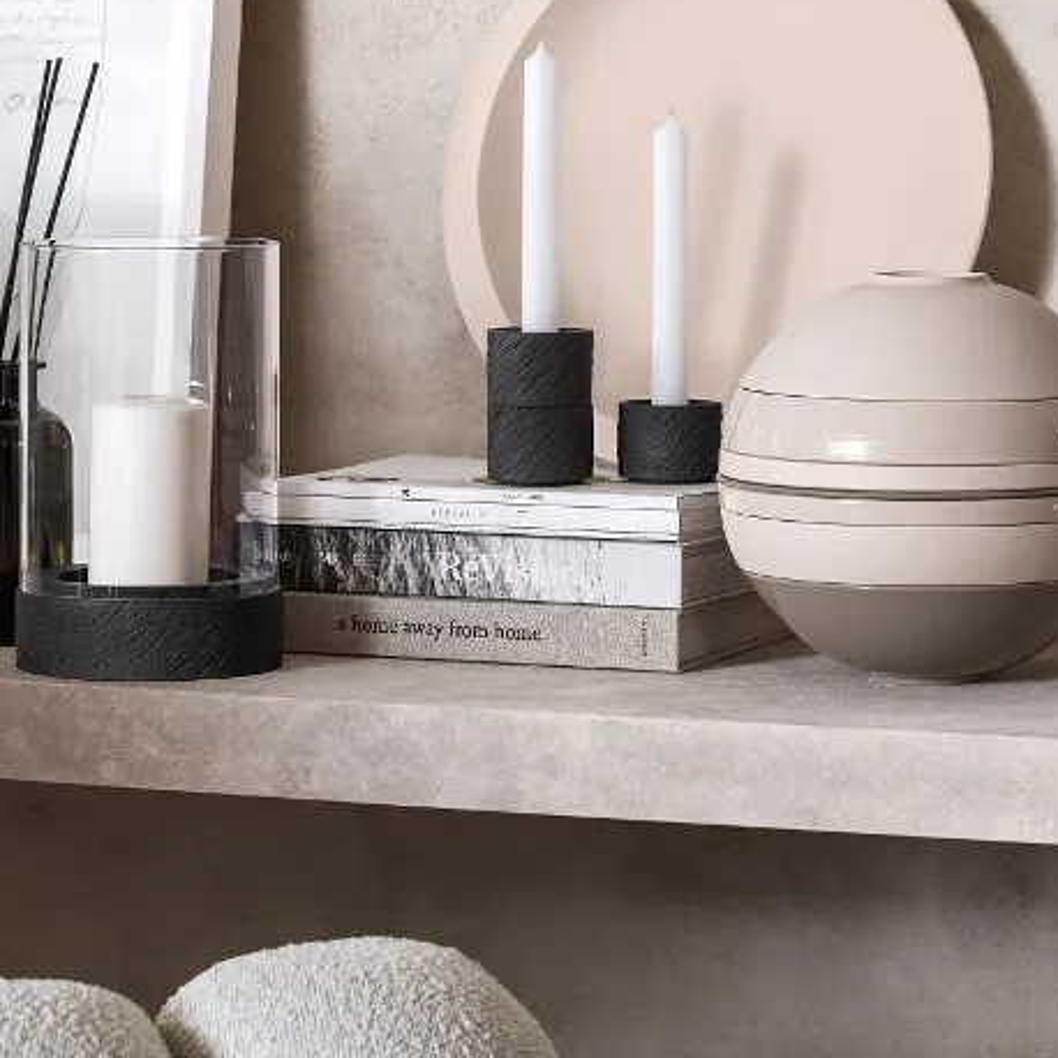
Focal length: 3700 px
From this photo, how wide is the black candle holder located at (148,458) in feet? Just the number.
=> 0.4
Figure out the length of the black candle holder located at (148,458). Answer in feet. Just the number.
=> 0.7
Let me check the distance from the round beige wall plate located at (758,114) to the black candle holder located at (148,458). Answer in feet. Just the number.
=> 1.3
